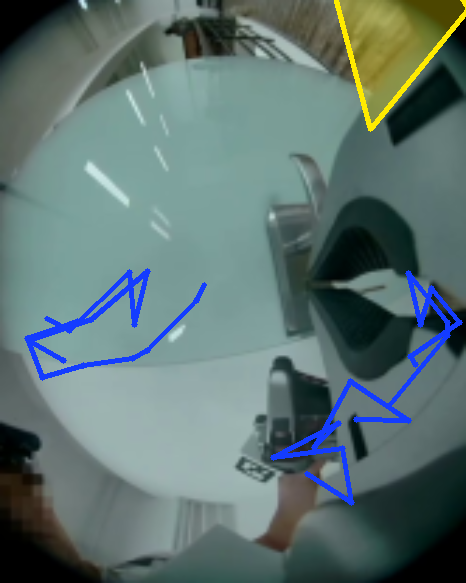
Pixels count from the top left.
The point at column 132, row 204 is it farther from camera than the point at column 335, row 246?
yes
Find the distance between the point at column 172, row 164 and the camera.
approx. 0.173 m
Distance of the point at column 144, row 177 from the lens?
approx. 0.172 m
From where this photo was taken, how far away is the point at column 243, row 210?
approx. 0.180 m
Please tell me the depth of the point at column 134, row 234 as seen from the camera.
approx. 0.177 m
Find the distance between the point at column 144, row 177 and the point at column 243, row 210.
approx. 0.173 m
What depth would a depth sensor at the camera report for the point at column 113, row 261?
approx. 0.179 m
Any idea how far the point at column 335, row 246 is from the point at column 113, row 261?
approx. 0.261 m
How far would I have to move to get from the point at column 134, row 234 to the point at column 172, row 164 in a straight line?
approx. 0.127 m
